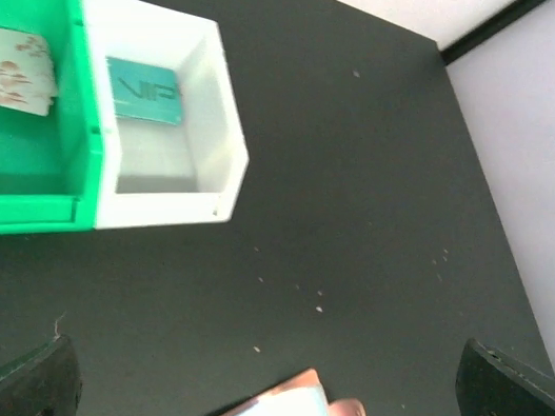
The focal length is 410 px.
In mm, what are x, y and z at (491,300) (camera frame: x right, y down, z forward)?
(345, 150, 667)

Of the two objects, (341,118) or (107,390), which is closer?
(107,390)

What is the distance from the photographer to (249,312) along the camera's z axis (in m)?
0.396

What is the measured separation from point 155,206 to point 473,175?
25.29 inches

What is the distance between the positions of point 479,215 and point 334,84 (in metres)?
0.359

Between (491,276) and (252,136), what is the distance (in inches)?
19.03

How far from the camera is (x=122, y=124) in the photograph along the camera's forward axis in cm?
37.9

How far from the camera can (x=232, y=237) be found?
1.355 feet

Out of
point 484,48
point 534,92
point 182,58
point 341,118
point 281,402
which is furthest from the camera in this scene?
point 484,48

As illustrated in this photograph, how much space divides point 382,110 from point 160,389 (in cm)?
52.2

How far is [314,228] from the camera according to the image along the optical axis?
486mm

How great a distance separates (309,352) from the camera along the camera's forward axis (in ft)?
1.383

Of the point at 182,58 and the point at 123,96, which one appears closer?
the point at 123,96

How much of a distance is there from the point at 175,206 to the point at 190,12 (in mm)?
268

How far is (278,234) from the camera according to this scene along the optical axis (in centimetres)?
45.1

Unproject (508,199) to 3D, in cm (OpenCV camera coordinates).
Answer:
(45.9, -1.6, 83.1)

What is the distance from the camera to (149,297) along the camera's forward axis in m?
0.343

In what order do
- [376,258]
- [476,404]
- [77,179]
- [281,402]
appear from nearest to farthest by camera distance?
[476,404]
[77,179]
[281,402]
[376,258]

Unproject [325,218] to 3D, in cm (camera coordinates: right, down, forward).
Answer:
(5.8, 1.3, 50.3)

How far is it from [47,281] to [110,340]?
0.065 meters

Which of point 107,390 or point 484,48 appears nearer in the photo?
point 107,390

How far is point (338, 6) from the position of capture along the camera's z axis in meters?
0.689

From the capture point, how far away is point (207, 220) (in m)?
0.368
